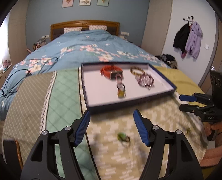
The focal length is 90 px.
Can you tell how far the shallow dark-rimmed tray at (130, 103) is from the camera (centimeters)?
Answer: roughly 17.9 cm
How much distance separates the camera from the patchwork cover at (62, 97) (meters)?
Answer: roughly 0.185 m
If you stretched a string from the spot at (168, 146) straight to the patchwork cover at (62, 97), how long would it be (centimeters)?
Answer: roughly 26.7 cm
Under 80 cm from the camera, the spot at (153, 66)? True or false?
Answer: true
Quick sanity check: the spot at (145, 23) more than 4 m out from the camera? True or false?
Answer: false
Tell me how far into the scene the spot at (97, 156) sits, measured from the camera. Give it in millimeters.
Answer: roughly 103 mm
